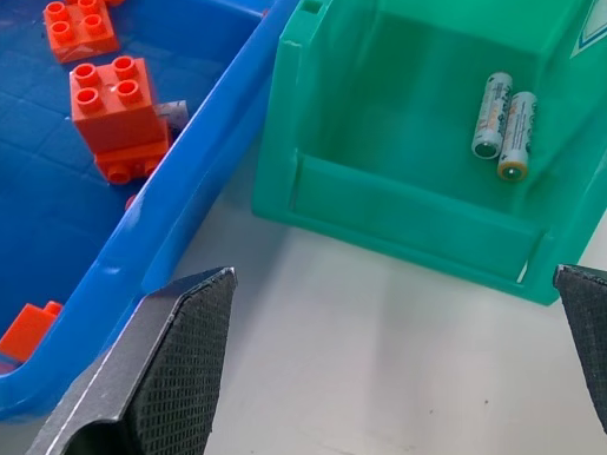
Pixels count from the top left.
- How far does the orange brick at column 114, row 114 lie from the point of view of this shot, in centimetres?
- About 18.6 centimetres.
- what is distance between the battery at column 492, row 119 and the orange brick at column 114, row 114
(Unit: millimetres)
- About 178 millimetres.
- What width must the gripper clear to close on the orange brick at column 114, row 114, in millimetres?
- About 32 millimetres.
